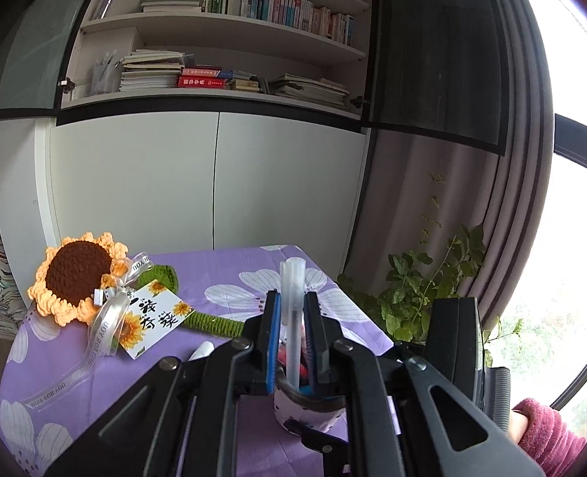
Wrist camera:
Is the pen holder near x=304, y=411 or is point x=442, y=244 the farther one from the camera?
Point x=442, y=244, by depth.
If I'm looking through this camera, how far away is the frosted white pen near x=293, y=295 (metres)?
The camera is 0.120 metres from the frosted white pen near x=293, y=295.
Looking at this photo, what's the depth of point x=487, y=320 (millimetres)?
Estimated at 486 millimetres.
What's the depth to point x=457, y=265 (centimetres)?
Approximately 54.9 centimetres.
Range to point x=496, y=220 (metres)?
I'd say 0.468 metres.
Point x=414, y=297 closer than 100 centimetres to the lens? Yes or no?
yes
